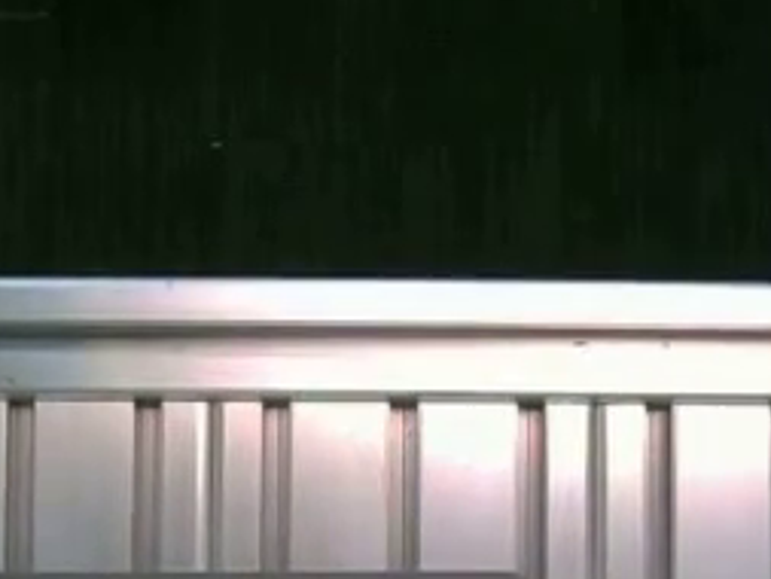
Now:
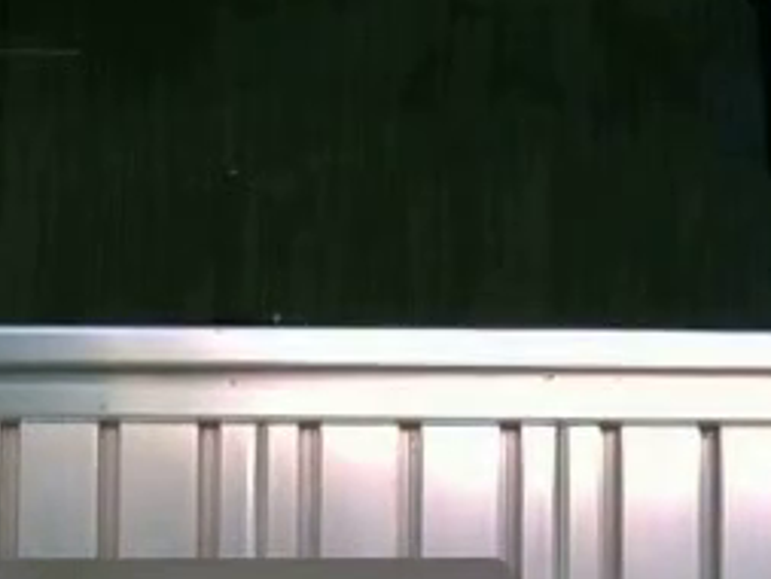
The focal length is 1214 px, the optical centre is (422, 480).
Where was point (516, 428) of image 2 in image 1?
[539, 406]
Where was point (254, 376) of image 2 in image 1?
[209, 342]
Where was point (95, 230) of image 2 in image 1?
[67, 207]
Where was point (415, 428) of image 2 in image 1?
[411, 406]
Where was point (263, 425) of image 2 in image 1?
[217, 402]
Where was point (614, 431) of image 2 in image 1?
[663, 411]
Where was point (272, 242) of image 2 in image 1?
[258, 220]
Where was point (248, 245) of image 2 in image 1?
[232, 224]
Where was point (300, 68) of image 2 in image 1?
[288, 32]
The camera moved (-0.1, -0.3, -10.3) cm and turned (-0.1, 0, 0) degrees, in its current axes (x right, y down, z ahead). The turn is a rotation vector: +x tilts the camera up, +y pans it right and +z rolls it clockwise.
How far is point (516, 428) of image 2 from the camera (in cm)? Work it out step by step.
In image 1: (539, 406)
Lens distortion: small
Corrected for the turn = (539, 406) rotated by (0.1, 0, 0) degrees = (539, 404)
Disparity in y = 404 − 428 = -24 px
Pixels from centre = 404 − 480 = -76 px
Depth = (focal length × move down − pixels from centre × move ahead) ÷ disparity = (1214 × (-0.3) − (-76) × (-10.3)) ÷ (-24) = (-364.2 − 782.8) ÷ (-24) = -1147 ÷ (-24) = 47.8 cm
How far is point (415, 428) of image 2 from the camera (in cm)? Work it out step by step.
In image 1: (411, 406)
Lens distortion: small
Corrected for the turn = (411, 406) rotated by (0.1, 0, 0) degrees = (411, 404)
Disparity in y = 404 − 428 = -24 px
Pixels from centre = 404 − 480 = -76 px
Depth = (focal length × move down − pixels from centre × move ahead) ÷ disparity = (1214 × (-0.3) − (-76) × (-10.3)) ÷ (-24) = (-364.2 − 782.8) ÷ (-24) = -1147 ÷ (-24) = 47.8 cm
